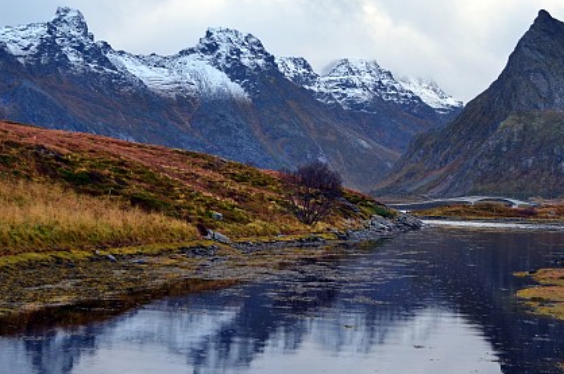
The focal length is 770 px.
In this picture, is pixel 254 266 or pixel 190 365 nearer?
pixel 190 365

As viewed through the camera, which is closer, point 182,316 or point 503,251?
point 182,316

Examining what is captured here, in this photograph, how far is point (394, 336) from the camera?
30.5m

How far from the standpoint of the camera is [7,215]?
5176cm

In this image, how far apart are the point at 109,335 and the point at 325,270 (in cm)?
2781

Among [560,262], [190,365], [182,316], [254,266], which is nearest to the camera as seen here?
[190,365]

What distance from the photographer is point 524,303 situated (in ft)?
135

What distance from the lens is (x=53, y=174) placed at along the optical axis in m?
74.7

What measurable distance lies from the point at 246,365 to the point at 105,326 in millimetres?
7436

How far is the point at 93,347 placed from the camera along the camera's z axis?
2573 cm

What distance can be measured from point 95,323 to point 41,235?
23.6 m

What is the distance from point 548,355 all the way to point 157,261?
3262 centimetres

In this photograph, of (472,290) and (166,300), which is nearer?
(166,300)

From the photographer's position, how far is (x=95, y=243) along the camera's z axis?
2233 inches

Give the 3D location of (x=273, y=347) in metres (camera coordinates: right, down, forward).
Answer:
(-0.32, 5.58, 27.49)

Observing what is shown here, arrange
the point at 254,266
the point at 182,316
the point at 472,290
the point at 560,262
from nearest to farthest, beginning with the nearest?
the point at 182,316, the point at 472,290, the point at 254,266, the point at 560,262

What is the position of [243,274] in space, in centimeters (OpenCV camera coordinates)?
(-245, 551, 4941)

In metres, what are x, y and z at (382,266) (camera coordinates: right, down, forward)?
(7.64, 6.01, 59.48)

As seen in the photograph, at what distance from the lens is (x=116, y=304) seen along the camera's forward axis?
3507cm

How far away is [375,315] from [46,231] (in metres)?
26.8

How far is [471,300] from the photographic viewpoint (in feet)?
138

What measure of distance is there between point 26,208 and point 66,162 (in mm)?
23366

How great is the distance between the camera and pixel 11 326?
2822cm
